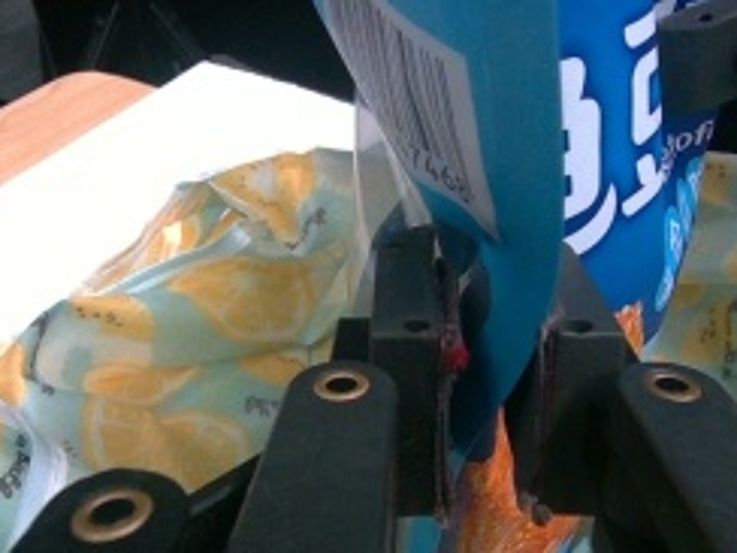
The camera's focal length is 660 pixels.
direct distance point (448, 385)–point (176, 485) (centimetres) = 3.8
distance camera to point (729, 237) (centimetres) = 20.9
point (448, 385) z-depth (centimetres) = 8.6
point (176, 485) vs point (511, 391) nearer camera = point (176, 485)
